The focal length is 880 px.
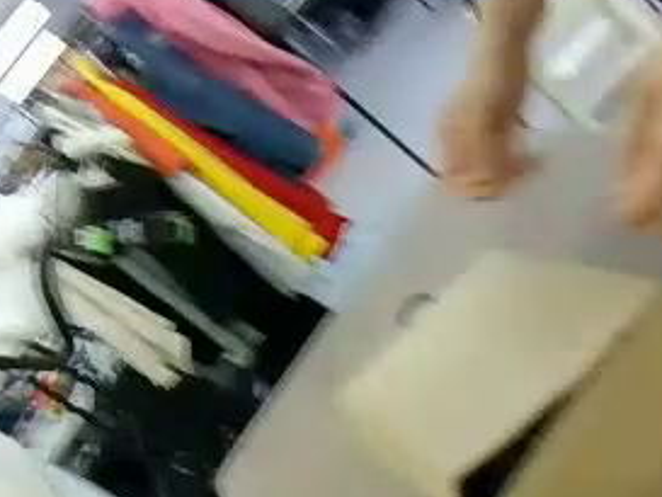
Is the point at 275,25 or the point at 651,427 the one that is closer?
the point at 651,427

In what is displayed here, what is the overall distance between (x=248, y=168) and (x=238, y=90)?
20.2 centimetres

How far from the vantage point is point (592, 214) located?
2.635ft

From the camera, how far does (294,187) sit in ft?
6.989

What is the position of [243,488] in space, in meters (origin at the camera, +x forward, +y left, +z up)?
(1.054, 0.111, -0.292)

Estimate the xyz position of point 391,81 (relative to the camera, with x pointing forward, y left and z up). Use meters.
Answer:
(5.392, -0.359, 1.039)

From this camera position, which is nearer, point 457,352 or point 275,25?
point 457,352

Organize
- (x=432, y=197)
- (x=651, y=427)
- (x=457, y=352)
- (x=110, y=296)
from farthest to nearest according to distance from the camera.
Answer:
(x=110, y=296)
(x=432, y=197)
(x=457, y=352)
(x=651, y=427)

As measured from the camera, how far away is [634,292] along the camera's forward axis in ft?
1.742

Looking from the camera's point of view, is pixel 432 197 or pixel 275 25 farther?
pixel 275 25

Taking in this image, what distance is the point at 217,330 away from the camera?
2.141m

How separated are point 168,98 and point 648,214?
173.1 cm

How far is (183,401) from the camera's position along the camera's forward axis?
241.8 centimetres

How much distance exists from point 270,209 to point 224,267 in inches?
7.67

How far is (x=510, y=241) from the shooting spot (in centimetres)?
90.3

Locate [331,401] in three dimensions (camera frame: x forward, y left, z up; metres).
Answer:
(1.013, 0.001, -0.176)

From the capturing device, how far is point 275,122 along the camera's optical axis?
213.4 cm

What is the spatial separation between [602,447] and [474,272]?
0.257 meters

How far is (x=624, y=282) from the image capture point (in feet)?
1.788

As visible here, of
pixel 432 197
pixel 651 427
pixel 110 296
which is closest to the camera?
pixel 651 427

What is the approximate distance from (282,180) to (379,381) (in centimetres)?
145.1

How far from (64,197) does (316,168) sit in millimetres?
1215

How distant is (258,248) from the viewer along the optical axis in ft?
6.876
